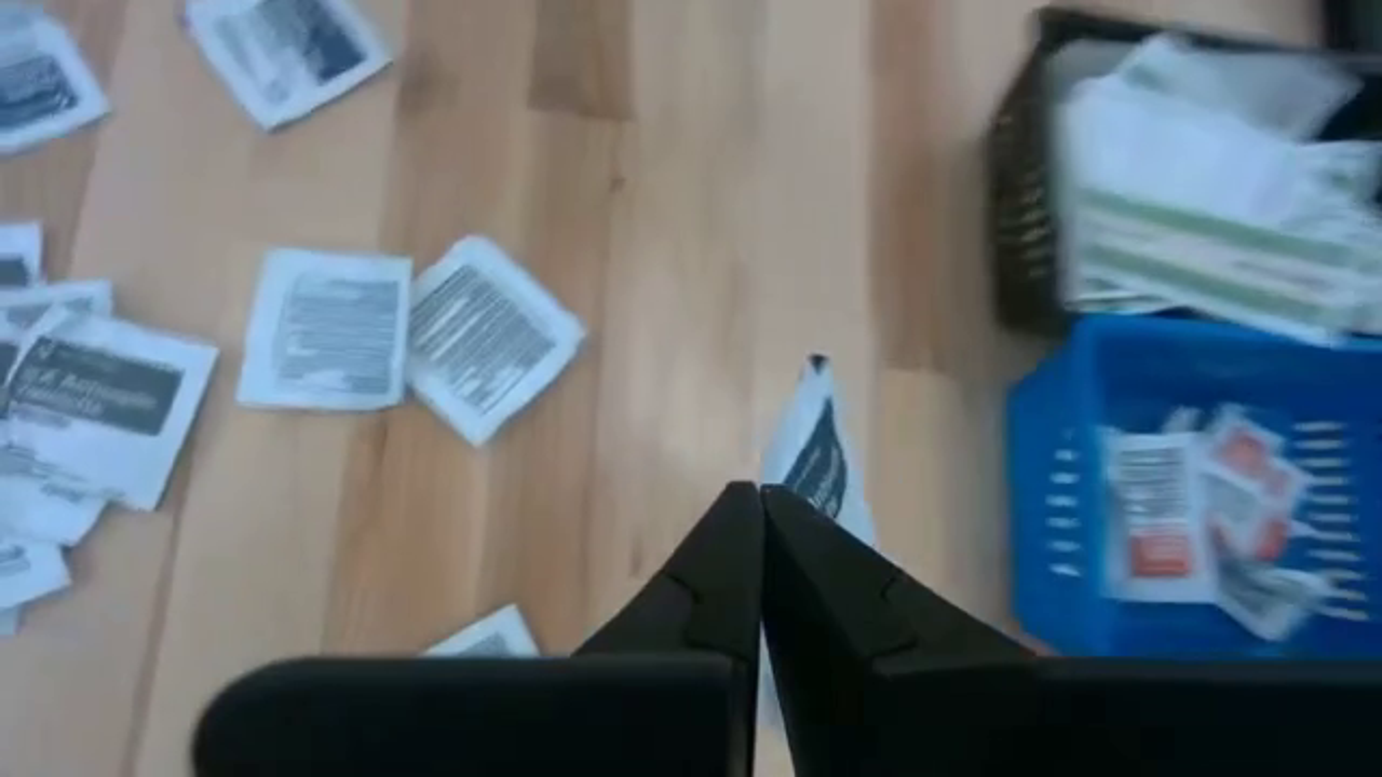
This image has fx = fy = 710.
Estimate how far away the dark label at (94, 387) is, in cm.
20.6
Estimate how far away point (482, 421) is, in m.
0.227
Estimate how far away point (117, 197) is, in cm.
21.9
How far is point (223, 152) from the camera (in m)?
0.228
